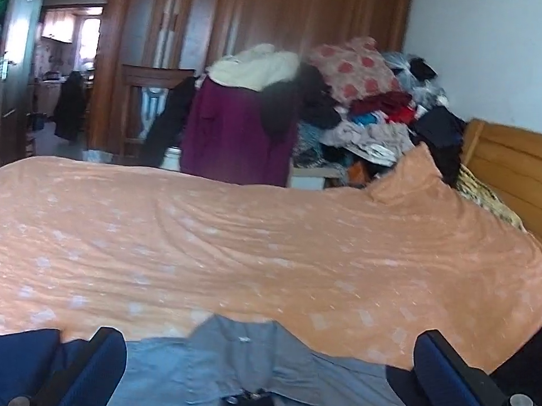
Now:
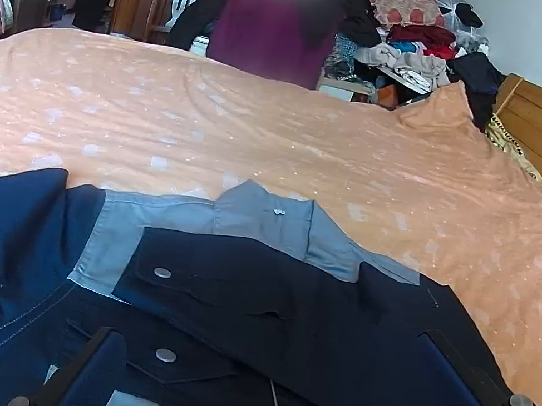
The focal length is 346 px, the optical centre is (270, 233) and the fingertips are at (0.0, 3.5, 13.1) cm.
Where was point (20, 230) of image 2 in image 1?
[30, 387]
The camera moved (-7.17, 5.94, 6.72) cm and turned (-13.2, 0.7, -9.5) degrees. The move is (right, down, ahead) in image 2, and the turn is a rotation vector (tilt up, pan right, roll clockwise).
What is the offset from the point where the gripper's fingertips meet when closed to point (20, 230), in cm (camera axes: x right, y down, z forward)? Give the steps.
In image 1: (30, 387)
Lens distortion: too large to triangulate
Depth by eye ≈ 24.6 cm
Right of the camera ≈ -22.1 cm
Down from the camera ≈ -0.3 cm
Offset = (right, down, depth) - fingertips = (-22.1, -0.3, 24.6) - (0.0, 3.5, 13.1) = (-22.1, -3.8, 11.5) cm
If I closed now, would that point be between the fingertips? no
